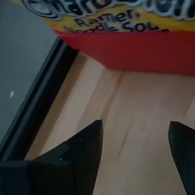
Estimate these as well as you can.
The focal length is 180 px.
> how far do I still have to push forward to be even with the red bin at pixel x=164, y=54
approx. 2.0 cm
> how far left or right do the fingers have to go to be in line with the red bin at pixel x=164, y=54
right 1.7 cm
